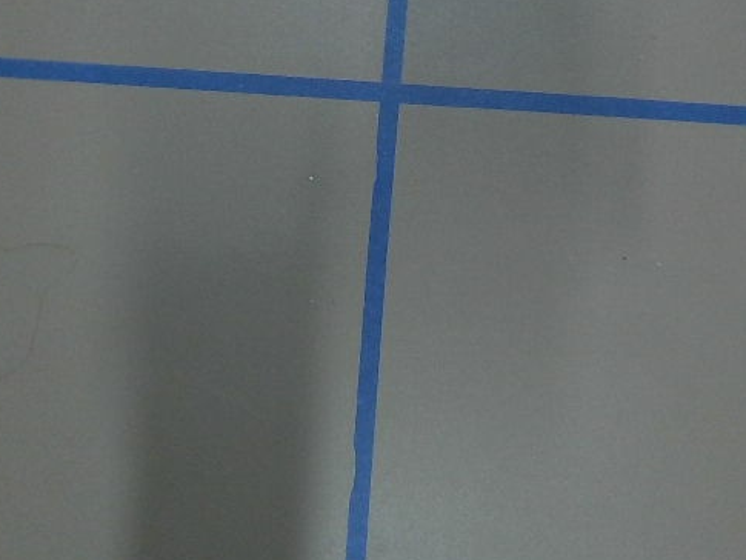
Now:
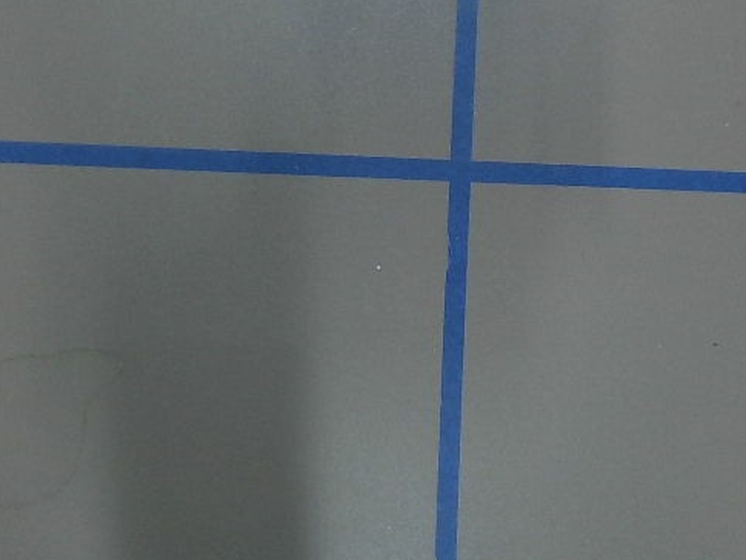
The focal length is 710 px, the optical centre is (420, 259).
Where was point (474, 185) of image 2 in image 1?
[402, 106]
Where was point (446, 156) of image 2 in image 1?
[378, 78]
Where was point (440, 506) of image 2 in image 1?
[360, 402]
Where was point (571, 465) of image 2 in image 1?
[484, 369]
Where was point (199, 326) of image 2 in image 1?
[146, 226]
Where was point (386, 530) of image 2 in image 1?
[309, 421]
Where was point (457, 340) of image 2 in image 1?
[382, 248]
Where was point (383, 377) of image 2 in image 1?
[312, 279]
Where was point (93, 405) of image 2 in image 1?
[48, 294]
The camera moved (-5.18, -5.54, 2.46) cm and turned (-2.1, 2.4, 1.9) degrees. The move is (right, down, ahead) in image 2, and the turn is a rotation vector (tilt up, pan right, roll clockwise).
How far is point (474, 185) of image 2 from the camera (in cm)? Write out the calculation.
In image 1: (402, 106)
Lens distortion: small
Without the rotation = (402, 106) rotated by (2.1, -2.4, -1.9) degrees = (366, 79)
Parallax in x = 366 - 474 = -108 px
Pixels from centre = 366 - 420 = -54 px
Depth = (focal length · move right - pixels from centre · move ahead) / parallax = (710 · (-5.18) - (-54) · 2.46) / (-108) = (-3677.8 - (-132.84)) / (-108) = -3544.96 / (-108) = 32.8 cm
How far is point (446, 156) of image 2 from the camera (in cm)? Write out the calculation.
In image 1: (378, 78)
Lens distortion: small
Without the rotation = (378, 78) rotated by (2.1, -2.4, -1.9) degrees = (341, 51)
Parallax in x = 341 - 446 = -105 px
Pixels from centre = 341 - 420 = -79 px
Depth = (focal length · move right - pixels from centre · move ahead) / parallax = (710 · (-5.18) - (-79) · 2.46) / (-105) = (-3677.8 - (-194.34)) / (-105) = -3483.46 / (-105) = 33.2 cm
